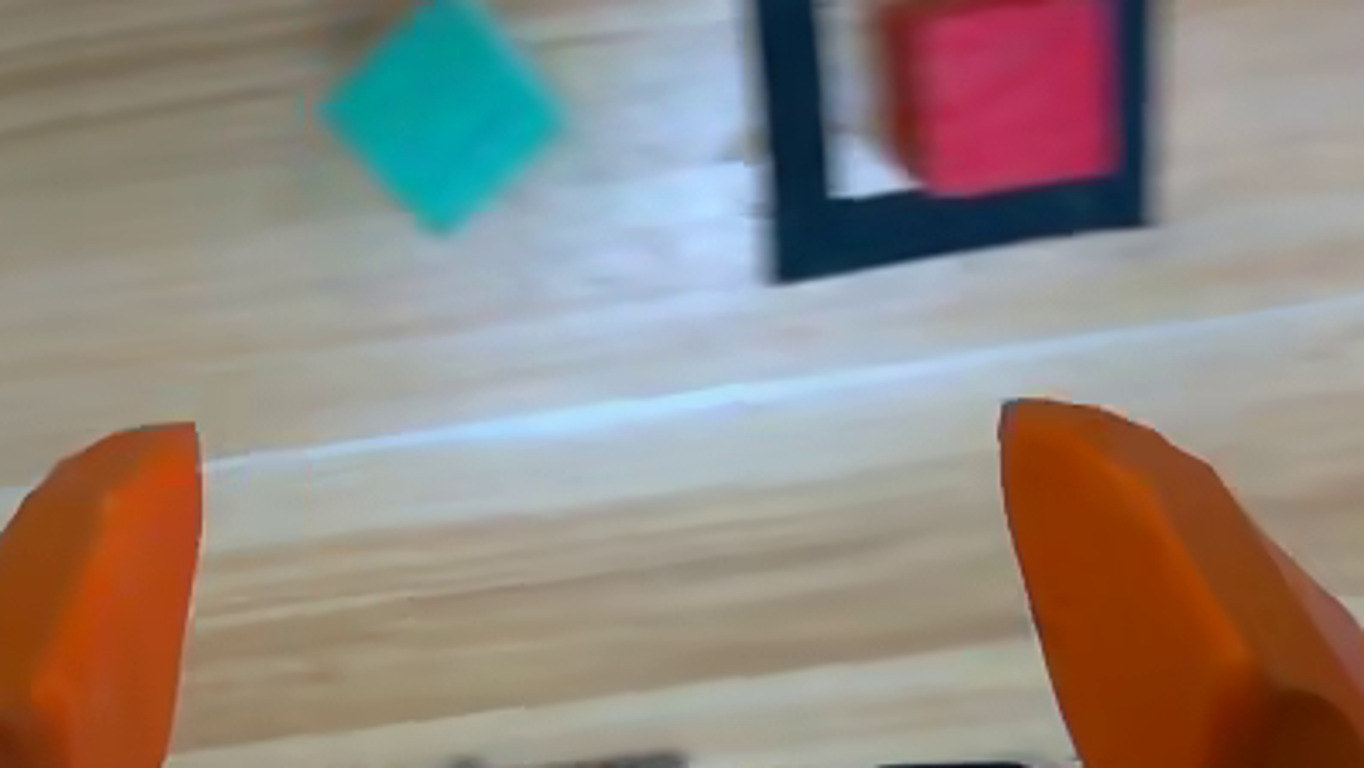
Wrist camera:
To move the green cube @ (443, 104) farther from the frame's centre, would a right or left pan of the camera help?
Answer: right
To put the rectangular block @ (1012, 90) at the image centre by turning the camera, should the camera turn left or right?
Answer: right
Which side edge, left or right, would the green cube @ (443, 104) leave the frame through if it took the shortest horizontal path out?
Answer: left
